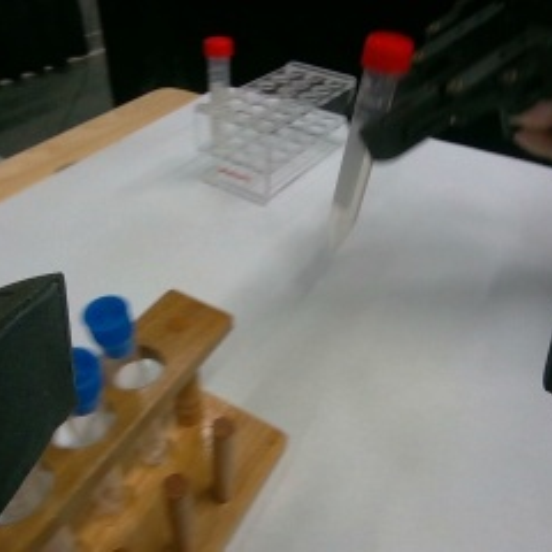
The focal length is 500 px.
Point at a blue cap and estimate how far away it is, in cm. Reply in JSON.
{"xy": [109, 318], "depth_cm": 17.1}
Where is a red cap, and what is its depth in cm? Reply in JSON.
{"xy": [389, 47], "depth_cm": 21.4}
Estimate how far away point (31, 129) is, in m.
1.943
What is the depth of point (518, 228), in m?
0.434
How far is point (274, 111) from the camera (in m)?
0.427
